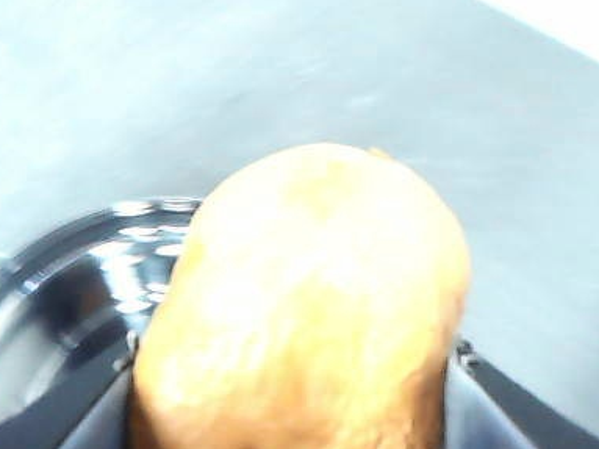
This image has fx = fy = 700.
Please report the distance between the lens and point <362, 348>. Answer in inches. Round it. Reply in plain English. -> Its depth is about 5 in.
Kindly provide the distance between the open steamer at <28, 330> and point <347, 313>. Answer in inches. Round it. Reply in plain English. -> About 14 in apart.
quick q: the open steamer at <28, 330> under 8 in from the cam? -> no
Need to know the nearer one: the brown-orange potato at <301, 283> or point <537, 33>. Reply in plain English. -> The brown-orange potato at <301, 283>, by the look of it.
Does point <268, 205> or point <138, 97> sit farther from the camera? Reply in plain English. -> Point <138, 97> is the more distant one.
